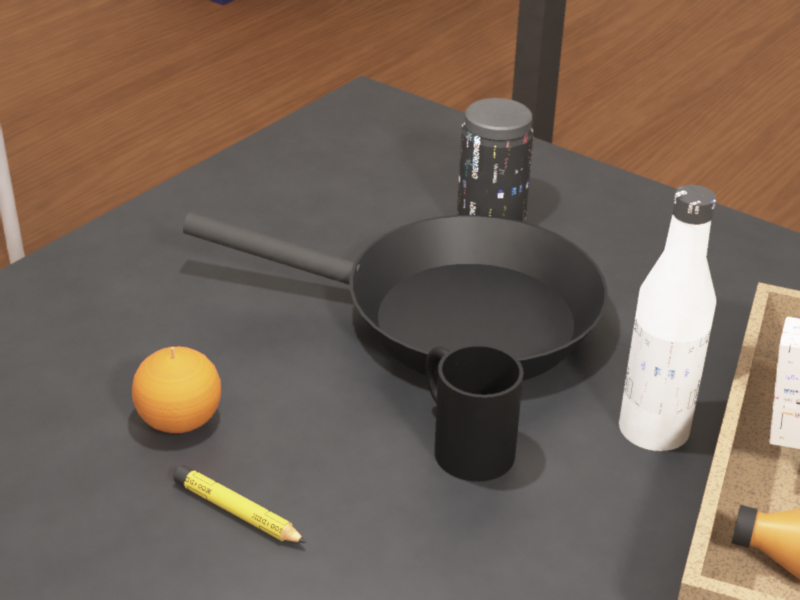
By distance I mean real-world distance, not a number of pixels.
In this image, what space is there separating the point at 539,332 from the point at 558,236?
11.4 cm

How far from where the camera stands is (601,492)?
103.1cm

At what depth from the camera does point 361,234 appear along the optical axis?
1.338 m

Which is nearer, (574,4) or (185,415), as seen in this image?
(185,415)

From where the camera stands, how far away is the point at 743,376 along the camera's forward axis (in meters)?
1.037

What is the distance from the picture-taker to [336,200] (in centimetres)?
139.2

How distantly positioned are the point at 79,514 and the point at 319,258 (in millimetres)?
343

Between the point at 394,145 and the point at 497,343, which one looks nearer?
the point at 497,343

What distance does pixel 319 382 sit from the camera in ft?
3.733

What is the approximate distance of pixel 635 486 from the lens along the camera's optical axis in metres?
1.038

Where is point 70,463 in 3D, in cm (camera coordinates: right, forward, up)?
(-26.9, 104.6, -13.4)

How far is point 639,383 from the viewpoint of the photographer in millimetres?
1046

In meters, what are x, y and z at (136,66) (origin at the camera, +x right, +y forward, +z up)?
(-0.647, 3.142, 0.573)

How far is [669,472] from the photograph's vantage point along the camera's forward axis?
3.451 feet

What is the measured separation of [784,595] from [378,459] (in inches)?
13.13

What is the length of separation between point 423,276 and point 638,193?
11.73 inches

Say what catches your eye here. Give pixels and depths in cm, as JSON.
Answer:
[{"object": "pan", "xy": [454, 285], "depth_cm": 125.8}, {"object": "marker", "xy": [236, 504], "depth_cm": 99.3}]

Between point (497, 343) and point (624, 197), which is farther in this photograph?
point (624, 197)
